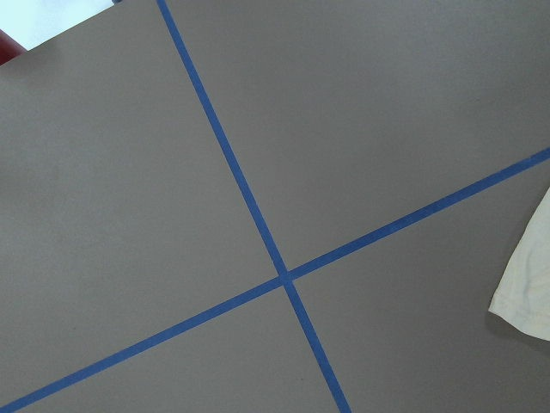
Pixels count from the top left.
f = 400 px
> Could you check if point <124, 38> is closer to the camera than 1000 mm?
yes
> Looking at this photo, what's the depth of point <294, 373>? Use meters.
0.39 m
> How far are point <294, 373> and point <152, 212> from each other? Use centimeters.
22 cm
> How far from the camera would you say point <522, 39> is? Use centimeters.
42 cm
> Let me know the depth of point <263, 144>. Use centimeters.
44 cm
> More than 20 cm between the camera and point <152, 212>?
yes
